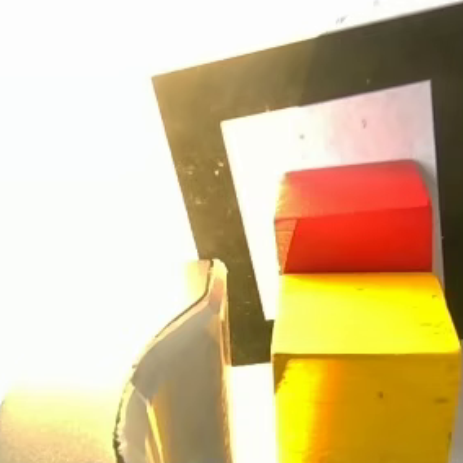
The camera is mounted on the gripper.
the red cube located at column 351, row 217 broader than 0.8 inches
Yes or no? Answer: yes
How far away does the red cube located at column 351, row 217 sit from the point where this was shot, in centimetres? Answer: I'd estimate 16.2 centimetres.
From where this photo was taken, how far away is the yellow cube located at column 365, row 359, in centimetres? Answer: 13.7 centimetres, roughly.
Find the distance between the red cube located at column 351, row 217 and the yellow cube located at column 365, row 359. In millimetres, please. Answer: Looks like 43 millimetres.
